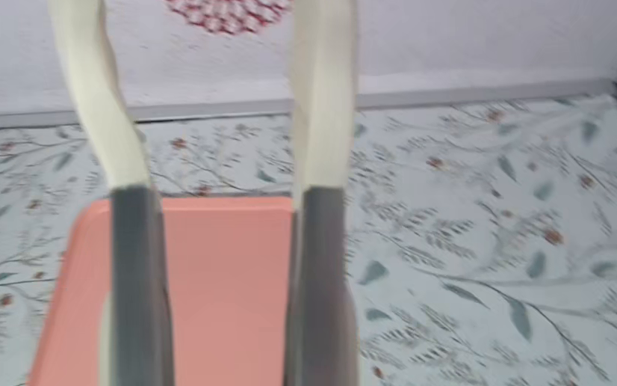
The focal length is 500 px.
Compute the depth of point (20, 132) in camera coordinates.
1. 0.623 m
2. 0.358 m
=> 1.
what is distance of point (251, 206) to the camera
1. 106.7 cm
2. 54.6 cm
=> 2.
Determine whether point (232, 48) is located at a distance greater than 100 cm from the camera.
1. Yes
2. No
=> 2.
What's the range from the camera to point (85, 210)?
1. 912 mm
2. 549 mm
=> 2.
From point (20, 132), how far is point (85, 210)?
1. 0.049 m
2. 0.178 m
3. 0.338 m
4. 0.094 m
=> 2.
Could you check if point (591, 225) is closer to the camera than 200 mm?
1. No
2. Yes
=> 1.
